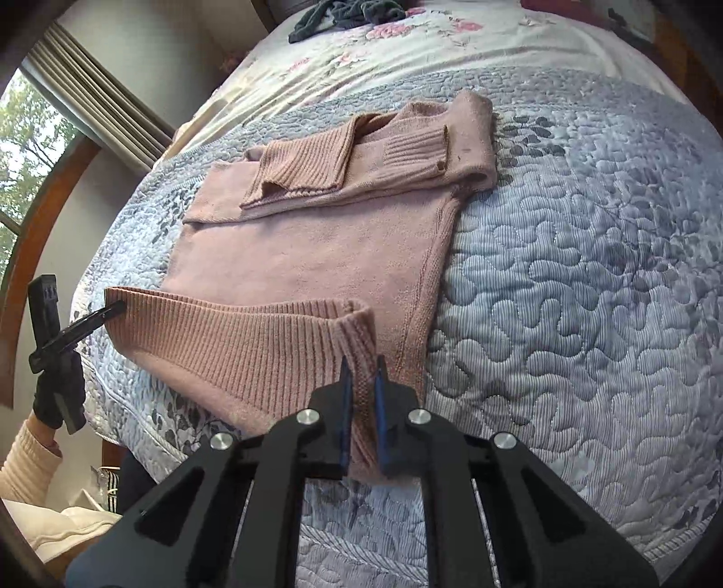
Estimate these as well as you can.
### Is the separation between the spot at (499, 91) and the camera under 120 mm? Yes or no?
no

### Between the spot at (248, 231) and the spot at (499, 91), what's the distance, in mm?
~420 mm

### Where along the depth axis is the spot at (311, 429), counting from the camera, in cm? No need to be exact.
Maybe 7 cm.

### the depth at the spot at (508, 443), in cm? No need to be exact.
About 6 cm.

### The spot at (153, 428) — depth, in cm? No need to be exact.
Roughly 28 cm.

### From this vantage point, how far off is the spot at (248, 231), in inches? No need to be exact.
14 in.

